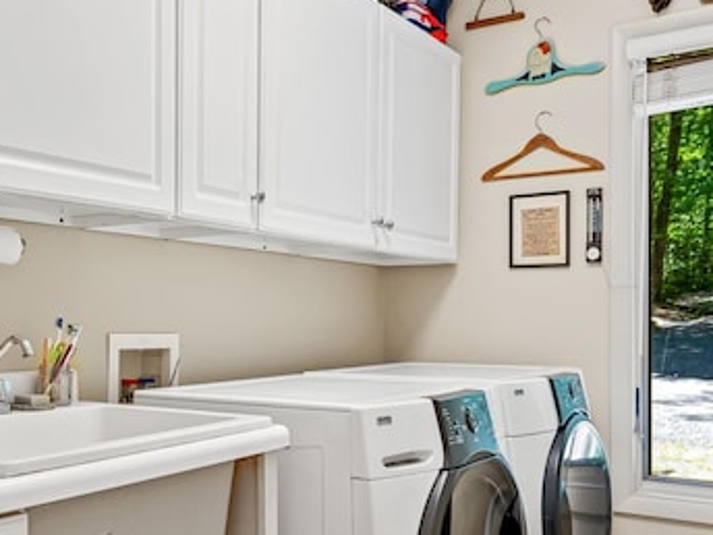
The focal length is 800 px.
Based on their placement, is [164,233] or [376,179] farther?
[376,179]

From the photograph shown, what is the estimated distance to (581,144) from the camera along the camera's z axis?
9.80 ft

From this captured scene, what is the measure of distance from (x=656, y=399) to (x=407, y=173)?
1.18 meters

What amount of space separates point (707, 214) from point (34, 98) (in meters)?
2.28

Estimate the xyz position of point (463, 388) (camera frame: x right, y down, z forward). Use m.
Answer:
(0.26, 0.30, 2.02)

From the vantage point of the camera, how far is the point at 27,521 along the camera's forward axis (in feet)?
3.45

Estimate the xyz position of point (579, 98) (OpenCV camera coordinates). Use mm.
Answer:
(768, -586, 3000)

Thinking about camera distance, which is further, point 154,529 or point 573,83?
point 573,83

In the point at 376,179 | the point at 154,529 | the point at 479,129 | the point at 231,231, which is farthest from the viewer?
the point at 479,129

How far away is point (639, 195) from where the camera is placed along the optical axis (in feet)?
9.59

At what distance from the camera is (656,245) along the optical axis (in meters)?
2.96

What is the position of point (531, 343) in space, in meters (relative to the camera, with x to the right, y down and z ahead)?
(0.63, 0.28, 3.04)

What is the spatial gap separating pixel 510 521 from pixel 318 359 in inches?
42.1

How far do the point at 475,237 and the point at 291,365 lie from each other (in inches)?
35.8

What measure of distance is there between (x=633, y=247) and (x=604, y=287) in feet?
0.53

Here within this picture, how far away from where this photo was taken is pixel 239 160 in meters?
1.98

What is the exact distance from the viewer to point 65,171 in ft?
4.93

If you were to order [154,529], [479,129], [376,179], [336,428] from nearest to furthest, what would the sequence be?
[154,529] → [336,428] → [376,179] → [479,129]

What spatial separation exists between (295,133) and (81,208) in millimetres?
708

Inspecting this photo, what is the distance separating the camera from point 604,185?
2946 mm

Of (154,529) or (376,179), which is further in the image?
(376,179)

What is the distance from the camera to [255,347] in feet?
8.37

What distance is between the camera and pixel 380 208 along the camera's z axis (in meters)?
2.58
